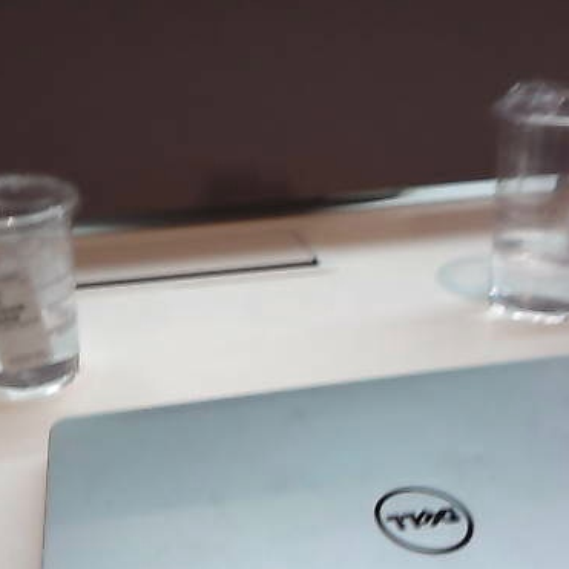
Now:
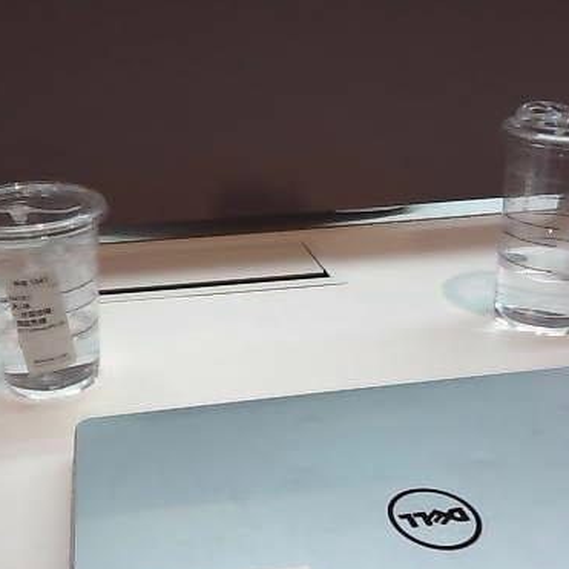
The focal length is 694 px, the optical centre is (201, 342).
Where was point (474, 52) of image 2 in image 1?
[467, 30]
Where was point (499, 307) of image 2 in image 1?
[495, 293]
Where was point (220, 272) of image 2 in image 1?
[207, 262]
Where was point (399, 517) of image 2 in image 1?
[386, 519]
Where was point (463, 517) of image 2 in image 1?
[454, 518]
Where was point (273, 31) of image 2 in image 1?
[258, 12]
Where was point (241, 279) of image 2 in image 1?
[229, 270]
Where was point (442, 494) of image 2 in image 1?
[432, 494]
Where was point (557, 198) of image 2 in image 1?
[552, 180]
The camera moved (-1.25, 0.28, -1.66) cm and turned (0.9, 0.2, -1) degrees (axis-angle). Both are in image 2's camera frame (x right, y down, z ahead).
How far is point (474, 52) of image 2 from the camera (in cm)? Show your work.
In image 1: (467, 30)
Lens distortion: small
Corrected for the turn = (467, 30) rotated by (-0.9, -0.2, 1) degrees = (468, 48)
Parallax in x = 468 − 474 = -6 px, too small to triangulate
Estimated depth ≈ 67.5 cm
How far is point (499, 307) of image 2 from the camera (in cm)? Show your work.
In image 1: (495, 293)
Lens distortion: small
Corrected for the turn = (495, 293) rotated by (-0.9, -0.2, 1) degrees = (493, 309)
Parallax in x = 493 − 499 = -6 px, too small to triangulate
Estimated depth ≈ 53.4 cm
